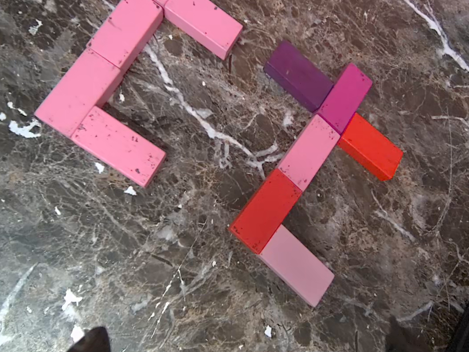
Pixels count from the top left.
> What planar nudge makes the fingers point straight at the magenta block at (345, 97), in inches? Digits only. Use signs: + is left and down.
(-3.5, -0.8)
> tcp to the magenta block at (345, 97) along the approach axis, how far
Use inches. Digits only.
8.3
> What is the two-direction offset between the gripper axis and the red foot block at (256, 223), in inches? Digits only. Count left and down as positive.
(-0.3, 2.1)
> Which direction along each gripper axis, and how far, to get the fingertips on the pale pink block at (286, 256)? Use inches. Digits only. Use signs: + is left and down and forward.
(-1.2, 3.0, 4.8)
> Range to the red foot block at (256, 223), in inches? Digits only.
9.3
